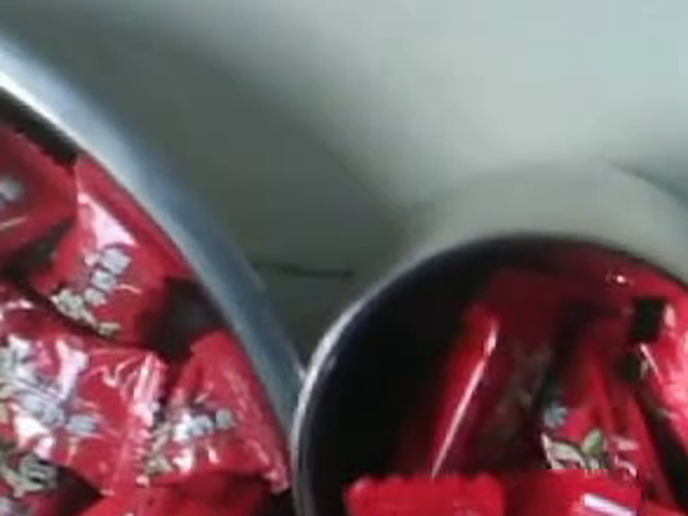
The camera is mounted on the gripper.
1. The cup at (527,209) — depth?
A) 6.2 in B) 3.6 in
A) 6.2 in
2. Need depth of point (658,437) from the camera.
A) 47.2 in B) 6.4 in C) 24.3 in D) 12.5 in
B) 6.4 in
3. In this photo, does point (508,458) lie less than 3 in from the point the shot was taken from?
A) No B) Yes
A) No
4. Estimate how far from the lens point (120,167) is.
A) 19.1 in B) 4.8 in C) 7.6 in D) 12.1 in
C) 7.6 in
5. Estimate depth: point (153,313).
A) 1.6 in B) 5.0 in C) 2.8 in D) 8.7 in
D) 8.7 in
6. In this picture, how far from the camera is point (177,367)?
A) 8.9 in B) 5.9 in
A) 8.9 in
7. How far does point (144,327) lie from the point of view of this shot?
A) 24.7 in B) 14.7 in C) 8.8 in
C) 8.8 in
